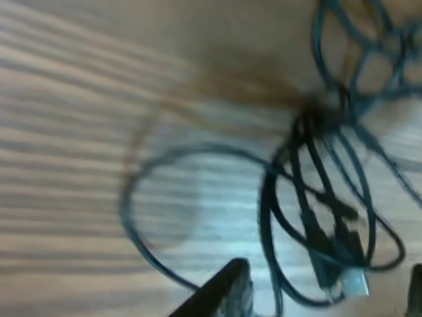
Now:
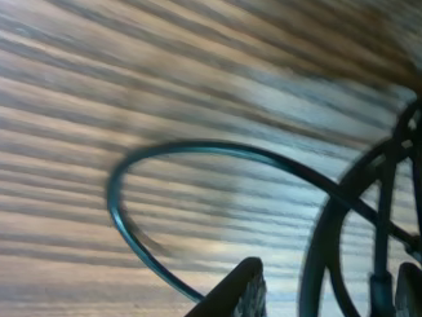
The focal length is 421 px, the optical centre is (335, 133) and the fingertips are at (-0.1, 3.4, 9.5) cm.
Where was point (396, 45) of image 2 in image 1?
[283, 82]
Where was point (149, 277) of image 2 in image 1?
[147, 280]
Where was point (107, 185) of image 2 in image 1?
[120, 205]
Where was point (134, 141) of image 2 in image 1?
[133, 170]
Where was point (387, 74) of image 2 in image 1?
[282, 99]
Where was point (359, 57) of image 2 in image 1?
[262, 90]
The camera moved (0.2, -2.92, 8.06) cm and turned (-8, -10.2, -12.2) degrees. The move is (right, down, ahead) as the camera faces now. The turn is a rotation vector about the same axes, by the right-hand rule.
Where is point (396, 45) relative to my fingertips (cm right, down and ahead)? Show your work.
Match in image 1: (283, 82)
Lens distortion: small
Without the rotation = (283, 82) rotated by (8, 10.2, 12.2) degrees = (376, 19)
Shift in y = 19 - 45 = -26 px
Pixels from centre = 19 - 133 = -114 px
Depth = (focal length × move down - pixels from centre × move ahead) / shift = (421 × (-2.92) - (-114) × 8.06) / (-26) = (-1229.32 - (-918.84)) / (-26) = -310.48 / (-26) = 11.9 cm
Right of the camera = (x - centre x) × depth / focal length = (396 - 335) × 11.9 / 421 = 1.7 cm
Down from the camera = (y - centre y) × depth / focal length = (45 - 133) × 11.9 / 421 = -2.5 cm
From the fingertips = (right, down, depth) - fingertips = (1.7, -2.5, 11.9) - (-0.1, 3.4, 9.5) = (1.8, -5.9, 2.4) cm
Between the fingers? no
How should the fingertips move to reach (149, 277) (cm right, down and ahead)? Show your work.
Match in image 1: (147, 280)
Lens distortion: small
Without the rotation = (147, 280) rotated by (8, 10.2, 12.2) degrees = (217, 179)
Shift in y = 179 - 277 = -98 px
Pixels from centre = 179 - 133 = 46 px
Depth = (focal length × move down - pixels from centre × move ahead) / shift = (421 × (-2.92) - 46 × 8.06) / (-98) = (-1229.32 - 370.76) / (-98) = -1600.08 / (-98) = 16.3 cm
Right of the camera = (x - centre x) × depth / focal length = (149 - 335) × 16.3 / 421 = -7.2 cm
Down from the camera = (y - centre y) × depth / focal length = (277 - 133) × 16.3 / 421 = 5.6 cm
From the fingertips = (right, down, depth) - fingertips = (-7.2, 5.6, 16.3) - (-0.1, 3.4, 9.5) = (-7.1, 2.2, 6.8) cm
Between the fingers? no
